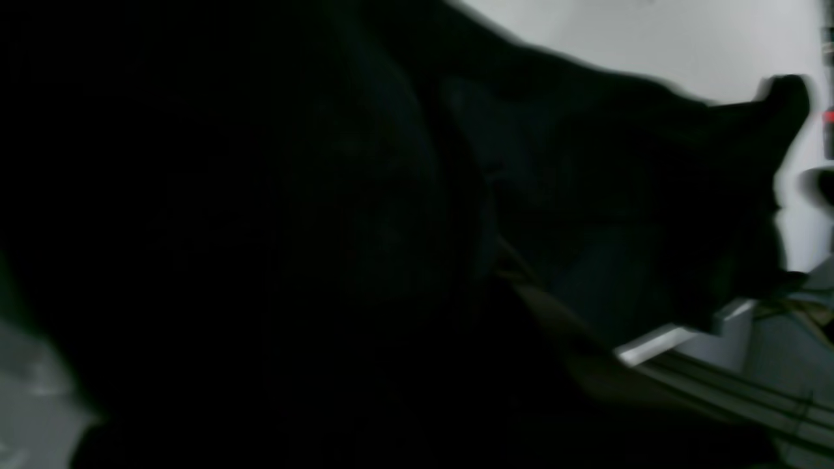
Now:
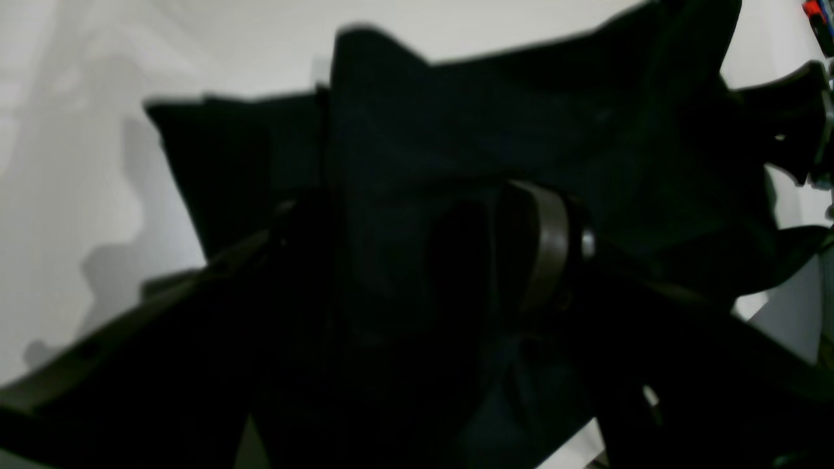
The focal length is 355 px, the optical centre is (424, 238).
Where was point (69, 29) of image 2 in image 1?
out of view
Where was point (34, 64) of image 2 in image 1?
out of view
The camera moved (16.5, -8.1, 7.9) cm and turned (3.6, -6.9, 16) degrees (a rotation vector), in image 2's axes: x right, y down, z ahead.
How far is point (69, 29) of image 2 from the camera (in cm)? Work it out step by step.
Same point in image 1: out of view, so can't triangulate
Depth by eye ≈ 13.0 cm
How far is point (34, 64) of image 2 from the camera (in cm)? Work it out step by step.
Same point in image 1: out of view, so can't triangulate
Depth by eye ≈ 12.6 cm
